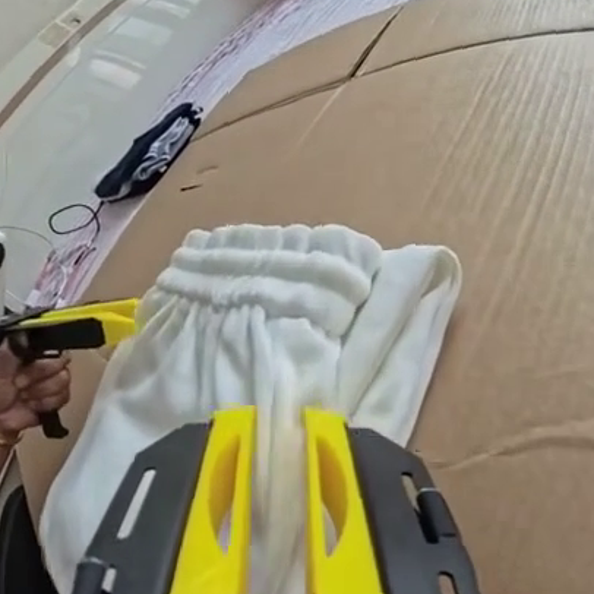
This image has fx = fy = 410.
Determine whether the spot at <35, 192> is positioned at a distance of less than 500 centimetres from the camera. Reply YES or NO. YES
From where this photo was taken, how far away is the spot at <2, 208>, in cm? 243.5 centimetres
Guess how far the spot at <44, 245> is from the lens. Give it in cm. 257.3 centimetres
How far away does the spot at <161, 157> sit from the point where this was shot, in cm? 188.1 centimetres
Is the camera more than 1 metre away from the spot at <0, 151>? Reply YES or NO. YES
